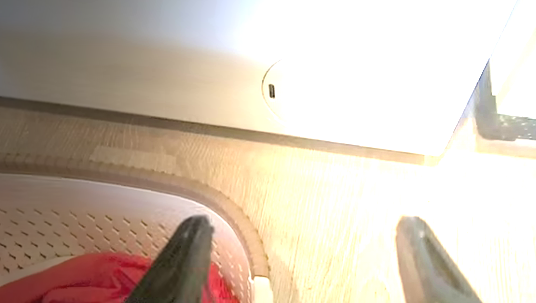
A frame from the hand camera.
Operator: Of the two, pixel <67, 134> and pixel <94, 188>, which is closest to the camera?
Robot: pixel <94, 188>
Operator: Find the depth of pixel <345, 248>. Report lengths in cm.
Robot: 40.6 centimeters
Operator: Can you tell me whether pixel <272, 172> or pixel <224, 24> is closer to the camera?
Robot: pixel <224, 24>
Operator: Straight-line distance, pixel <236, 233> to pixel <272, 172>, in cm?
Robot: 19.3 centimeters
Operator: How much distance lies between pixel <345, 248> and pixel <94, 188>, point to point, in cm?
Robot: 22.0 centimeters
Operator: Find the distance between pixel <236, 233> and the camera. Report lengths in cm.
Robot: 26.0 centimeters
